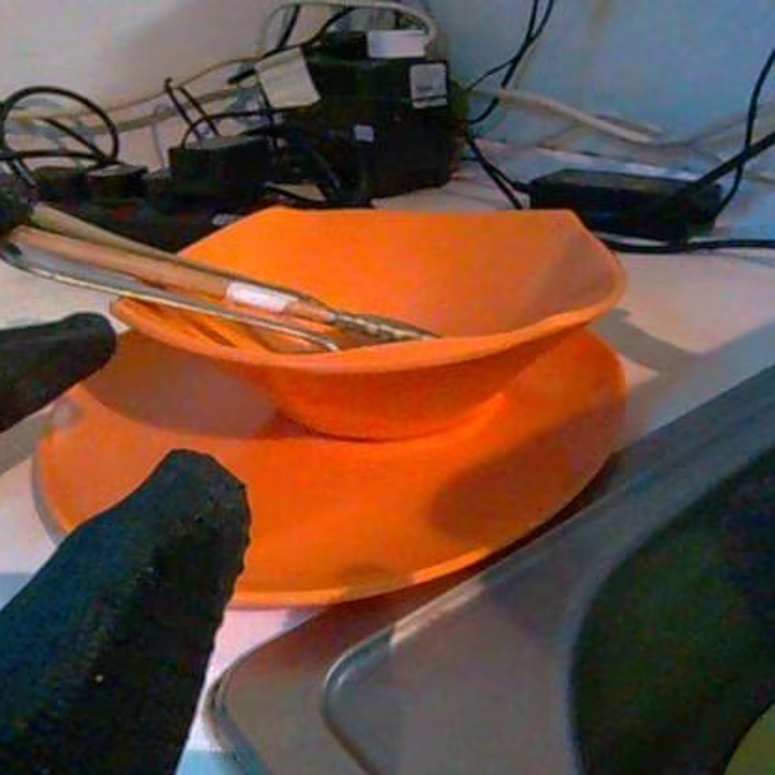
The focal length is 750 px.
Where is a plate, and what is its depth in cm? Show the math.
Location: (353, 518)
Edge pixels: (36, 470), (600, 468)
Span in the image = sqrt((600 - 36)**2 + (470 - 468)**2) = 564 px
Actual span ~ 19.3 cm
Distance from the camera = focal length * actual span / span in the image = 750 * 19.3 / 564 = 25.7 cm
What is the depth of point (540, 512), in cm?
23.8
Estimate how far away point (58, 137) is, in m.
0.667
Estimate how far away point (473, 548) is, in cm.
22.2
